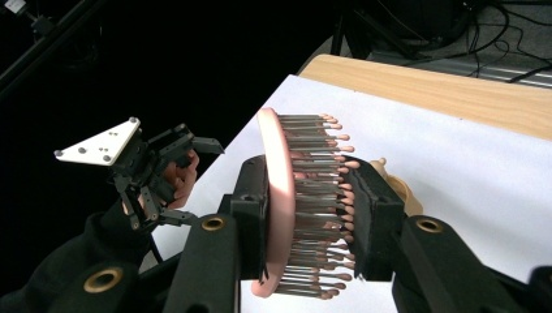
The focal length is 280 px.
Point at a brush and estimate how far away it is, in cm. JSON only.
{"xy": [311, 226], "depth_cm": 9.0}
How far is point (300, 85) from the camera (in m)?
0.66
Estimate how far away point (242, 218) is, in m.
0.07
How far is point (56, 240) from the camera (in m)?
1.09
